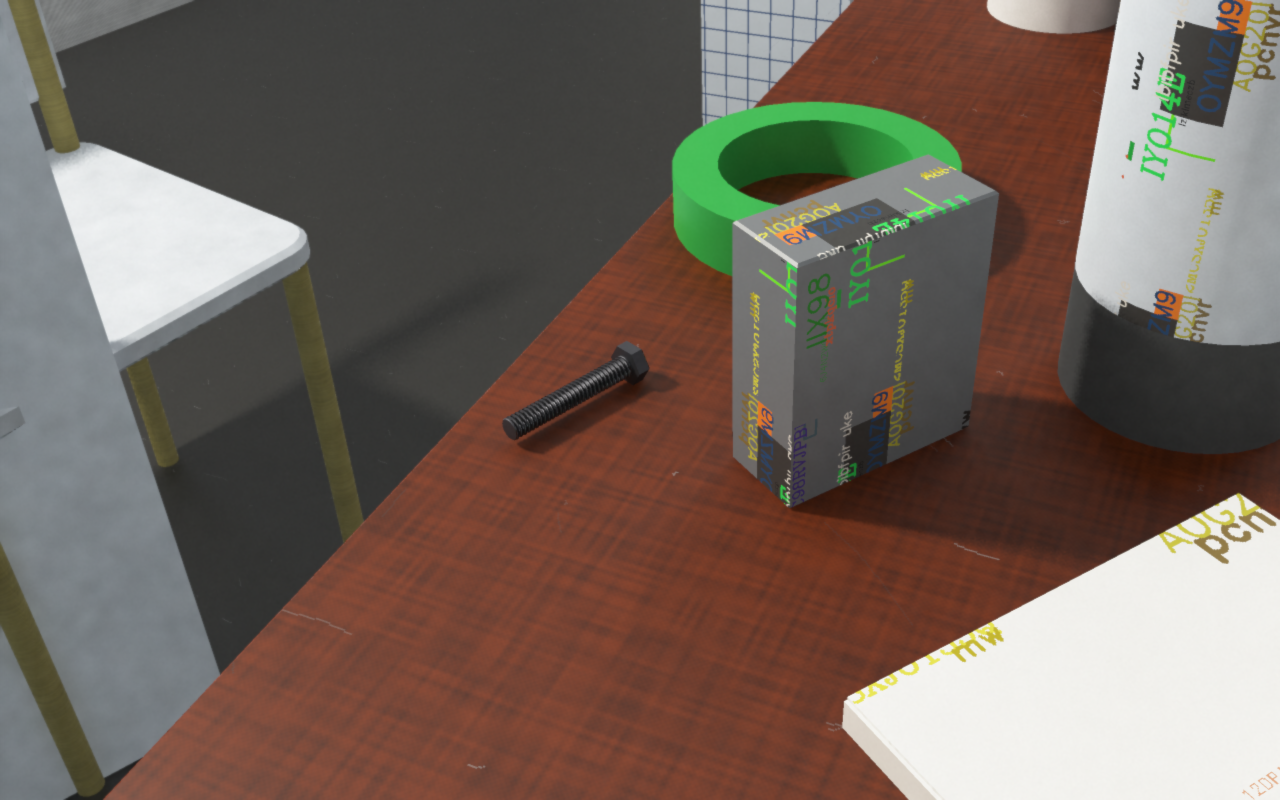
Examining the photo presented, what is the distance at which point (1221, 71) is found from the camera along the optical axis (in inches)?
13.50

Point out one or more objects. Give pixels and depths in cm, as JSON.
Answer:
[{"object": "box", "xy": [857, 324], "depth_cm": 37.0}]

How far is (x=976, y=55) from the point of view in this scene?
660mm

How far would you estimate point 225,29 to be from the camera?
3095 millimetres

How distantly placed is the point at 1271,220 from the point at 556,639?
222 millimetres

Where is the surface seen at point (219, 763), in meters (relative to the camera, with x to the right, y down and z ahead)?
(-0.103, 0.089, 0.329)

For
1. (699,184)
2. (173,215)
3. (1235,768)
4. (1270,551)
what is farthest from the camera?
(173,215)

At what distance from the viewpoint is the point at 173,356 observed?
79.19 inches

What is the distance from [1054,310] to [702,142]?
15.6 centimetres

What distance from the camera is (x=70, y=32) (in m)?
3.035

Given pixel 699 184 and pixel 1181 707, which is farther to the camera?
pixel 699 184

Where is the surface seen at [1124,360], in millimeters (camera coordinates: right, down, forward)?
(146, -12, 404)

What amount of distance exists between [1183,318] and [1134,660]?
0.356 feet

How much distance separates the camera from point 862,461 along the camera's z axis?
0.403 meters

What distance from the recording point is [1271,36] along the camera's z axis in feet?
1.091

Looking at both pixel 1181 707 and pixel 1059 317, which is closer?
pixel 1181 707

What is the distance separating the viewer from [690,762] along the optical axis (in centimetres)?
32.4

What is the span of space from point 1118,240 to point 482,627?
0.697 ft
